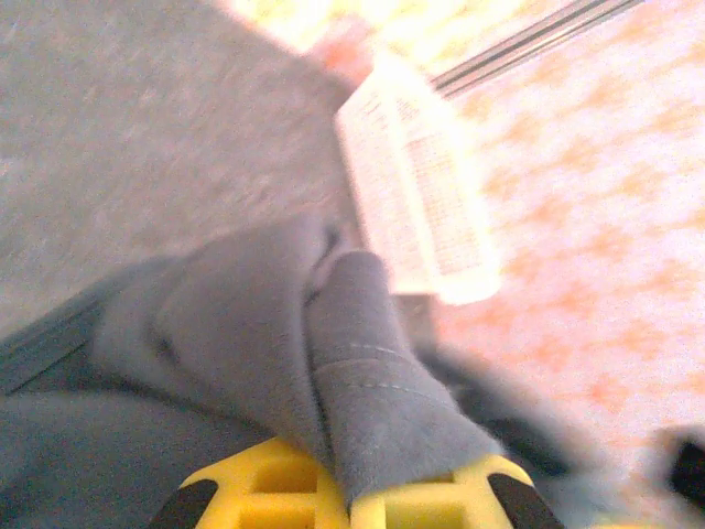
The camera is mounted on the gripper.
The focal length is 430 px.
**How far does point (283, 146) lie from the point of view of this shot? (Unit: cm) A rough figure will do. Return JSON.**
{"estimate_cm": 52}

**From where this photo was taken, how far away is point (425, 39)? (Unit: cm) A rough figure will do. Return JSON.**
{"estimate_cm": 64}

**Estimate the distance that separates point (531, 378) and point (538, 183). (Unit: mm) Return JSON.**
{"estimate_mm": 311}

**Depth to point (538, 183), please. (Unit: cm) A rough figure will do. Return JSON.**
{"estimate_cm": 69}

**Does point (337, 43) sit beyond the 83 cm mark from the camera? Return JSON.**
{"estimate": false}

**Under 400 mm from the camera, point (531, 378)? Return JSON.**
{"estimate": false}

